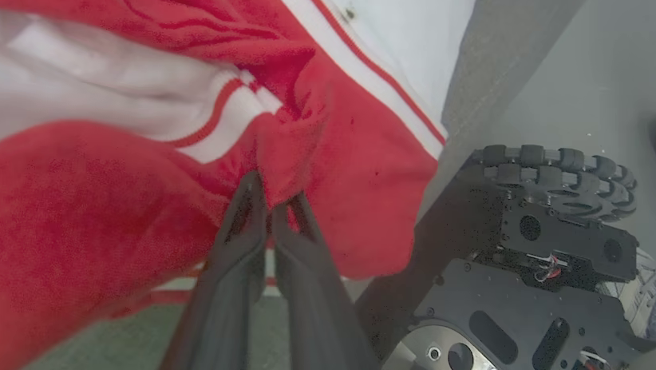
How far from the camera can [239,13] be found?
134mm

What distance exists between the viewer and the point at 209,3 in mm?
125

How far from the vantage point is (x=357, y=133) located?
14.8 cm

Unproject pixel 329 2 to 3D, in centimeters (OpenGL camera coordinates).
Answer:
(0.1, 7.2, -15.1)

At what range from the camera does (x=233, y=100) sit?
0.438 ft

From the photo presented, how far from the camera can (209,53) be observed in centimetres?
12.6

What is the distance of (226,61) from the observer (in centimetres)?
13.1

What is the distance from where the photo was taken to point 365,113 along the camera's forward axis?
0.149 metres

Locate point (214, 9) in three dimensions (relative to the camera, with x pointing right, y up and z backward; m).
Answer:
(-0.039, 0.060, -0.126)

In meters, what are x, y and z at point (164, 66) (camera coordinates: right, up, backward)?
(-0.053, 0.038, -0.121)

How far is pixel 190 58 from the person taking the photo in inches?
5.00

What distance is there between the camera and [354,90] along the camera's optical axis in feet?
0.485
